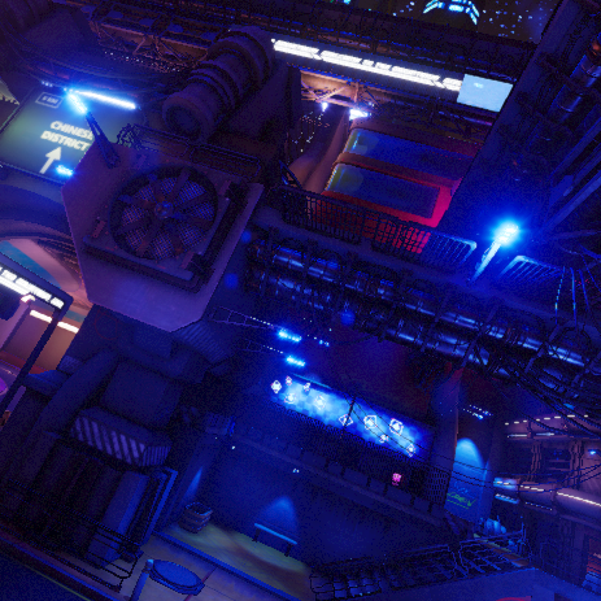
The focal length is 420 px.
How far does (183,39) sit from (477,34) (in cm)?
3157

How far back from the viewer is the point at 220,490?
2444cm

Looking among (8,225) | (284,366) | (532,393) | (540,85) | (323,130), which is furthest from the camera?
(323,130)

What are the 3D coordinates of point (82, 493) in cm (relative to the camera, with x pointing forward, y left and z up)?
(1394, 717, -628)

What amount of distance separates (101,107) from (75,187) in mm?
9928

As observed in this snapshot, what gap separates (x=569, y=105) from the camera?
12616mm

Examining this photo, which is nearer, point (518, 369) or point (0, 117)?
point (518, 369)

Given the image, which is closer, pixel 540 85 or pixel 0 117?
pixel 540 85

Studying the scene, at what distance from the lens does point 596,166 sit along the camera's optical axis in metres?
12.2

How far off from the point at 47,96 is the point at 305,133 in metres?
42.1

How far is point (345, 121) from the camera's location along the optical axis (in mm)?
61201

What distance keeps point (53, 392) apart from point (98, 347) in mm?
2444

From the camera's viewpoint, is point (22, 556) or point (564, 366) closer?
point (22, 556)

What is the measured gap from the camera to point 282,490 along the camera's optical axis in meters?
24.3

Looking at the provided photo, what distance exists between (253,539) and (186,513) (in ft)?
16.3

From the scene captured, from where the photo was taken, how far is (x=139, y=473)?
14569 mm

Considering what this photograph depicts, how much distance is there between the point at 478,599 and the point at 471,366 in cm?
903

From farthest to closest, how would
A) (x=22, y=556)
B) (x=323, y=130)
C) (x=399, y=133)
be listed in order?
(x=323, y=130) → (x=399, y=133) → (x=22, y=556)

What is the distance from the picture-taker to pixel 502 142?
627 inches

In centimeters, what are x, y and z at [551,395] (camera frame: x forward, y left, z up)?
(1453, -844, -313)

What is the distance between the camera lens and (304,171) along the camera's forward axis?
155ft

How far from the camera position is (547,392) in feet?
47.7

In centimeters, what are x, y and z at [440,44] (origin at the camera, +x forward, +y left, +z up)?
(4165, -1452, 2664)
